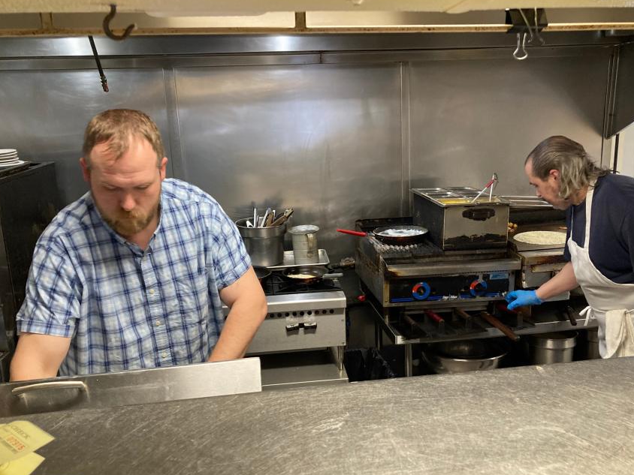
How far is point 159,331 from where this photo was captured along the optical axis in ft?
5.81

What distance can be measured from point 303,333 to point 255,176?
1.10m

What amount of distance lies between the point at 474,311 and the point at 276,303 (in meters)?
1.07

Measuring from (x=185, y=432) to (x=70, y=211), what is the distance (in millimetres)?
1062

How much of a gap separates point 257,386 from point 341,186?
7.73 ft

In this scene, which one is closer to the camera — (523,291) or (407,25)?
(407,25)

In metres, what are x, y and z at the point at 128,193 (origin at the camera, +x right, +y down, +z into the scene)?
(-0.54, -0.13, 1.59)

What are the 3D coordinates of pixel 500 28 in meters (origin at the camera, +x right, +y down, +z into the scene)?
(0.43, -0.49, 1.29)

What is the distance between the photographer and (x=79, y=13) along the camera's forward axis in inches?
43.2

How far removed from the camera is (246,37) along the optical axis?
3093mm

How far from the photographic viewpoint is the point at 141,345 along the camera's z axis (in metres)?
1.75

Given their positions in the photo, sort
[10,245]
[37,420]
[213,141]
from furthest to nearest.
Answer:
[213,141] > [10,245] > [37,420]

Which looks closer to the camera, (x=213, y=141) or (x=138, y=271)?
(x=138, y=271)

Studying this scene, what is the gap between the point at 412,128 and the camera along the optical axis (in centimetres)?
340

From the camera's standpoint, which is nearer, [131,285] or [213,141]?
[131,285]

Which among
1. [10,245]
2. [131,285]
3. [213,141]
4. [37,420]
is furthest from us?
[213,141]

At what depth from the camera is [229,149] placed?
327cm

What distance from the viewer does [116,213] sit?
163cm

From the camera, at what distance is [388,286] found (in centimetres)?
271

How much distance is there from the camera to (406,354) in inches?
114

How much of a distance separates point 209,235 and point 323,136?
1655mm

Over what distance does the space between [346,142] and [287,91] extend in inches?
18.3

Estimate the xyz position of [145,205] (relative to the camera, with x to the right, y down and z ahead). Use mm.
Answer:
(-508, -93, 1641)
